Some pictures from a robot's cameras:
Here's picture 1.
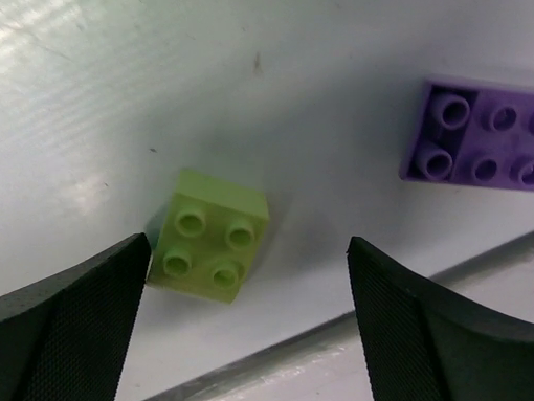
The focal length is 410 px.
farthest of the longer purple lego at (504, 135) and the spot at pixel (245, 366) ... The spot at pixel (245, 366)
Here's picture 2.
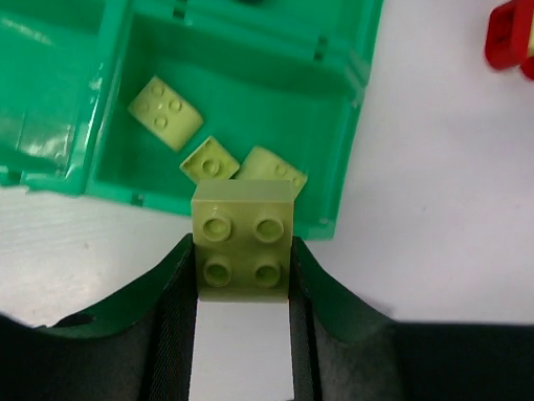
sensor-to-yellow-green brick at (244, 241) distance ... 13.0 centimetres
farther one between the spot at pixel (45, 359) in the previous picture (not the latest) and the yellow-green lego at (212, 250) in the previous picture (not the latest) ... The yellow-green lego at (212, 250) in the previous picture (not the latest)
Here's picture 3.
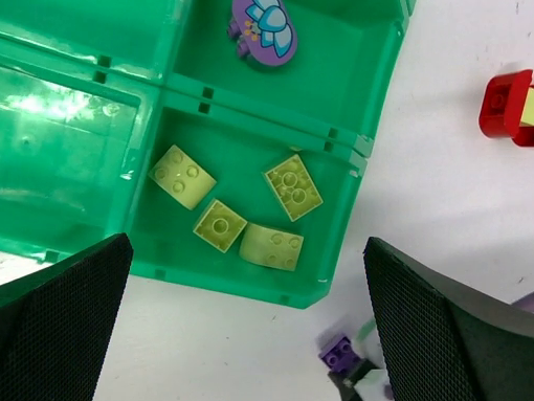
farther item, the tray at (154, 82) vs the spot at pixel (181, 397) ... The spot at pixel (181, 397)
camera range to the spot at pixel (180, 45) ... 25.1 centimetres
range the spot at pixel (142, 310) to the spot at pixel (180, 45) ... 21.7 centimetres
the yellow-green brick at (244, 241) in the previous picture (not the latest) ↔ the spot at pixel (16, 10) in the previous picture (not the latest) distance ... 25.5 centimetres
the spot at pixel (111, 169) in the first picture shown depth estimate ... 13.9 centimetres
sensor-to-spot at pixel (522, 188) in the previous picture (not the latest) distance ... 38.8 centimetres
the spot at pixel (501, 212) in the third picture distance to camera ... 41.9 centimetres
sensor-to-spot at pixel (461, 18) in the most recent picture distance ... 37.7 centimetres
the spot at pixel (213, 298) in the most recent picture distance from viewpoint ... 35.9 centimetres
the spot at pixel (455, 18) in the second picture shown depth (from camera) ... 36.0 centimetres
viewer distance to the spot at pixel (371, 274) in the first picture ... 11.8 centimetres
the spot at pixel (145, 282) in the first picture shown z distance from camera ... 14.8 centimetres
